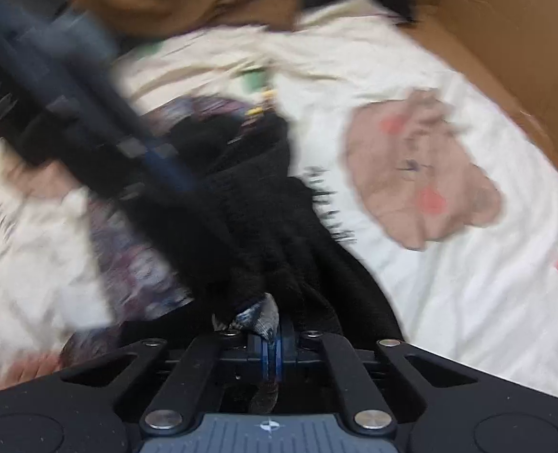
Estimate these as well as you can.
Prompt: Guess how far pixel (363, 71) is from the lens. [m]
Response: 0.449 meters

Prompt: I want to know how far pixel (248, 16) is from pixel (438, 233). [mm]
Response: 411 millimeters

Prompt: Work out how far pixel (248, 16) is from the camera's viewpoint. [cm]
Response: 47.6 centimeters

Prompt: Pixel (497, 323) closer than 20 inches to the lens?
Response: Yes

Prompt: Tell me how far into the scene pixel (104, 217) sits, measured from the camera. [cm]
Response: 32.7 centimeters

